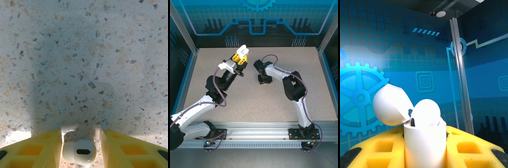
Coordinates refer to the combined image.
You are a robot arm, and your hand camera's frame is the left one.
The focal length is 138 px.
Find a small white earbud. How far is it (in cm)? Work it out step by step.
Position in the image: (79, 151)
Opposite edges: (62, 152), (96, 152)
Apparent size = 96 - 62 = 34 px
Real size ≈ 2.2 cm
Depth = focal length × real size / apparent size = 138 × 2.2 / 34 = 8.9 cm
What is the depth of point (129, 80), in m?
0.085
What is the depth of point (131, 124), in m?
0.094
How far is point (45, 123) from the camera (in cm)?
9.0
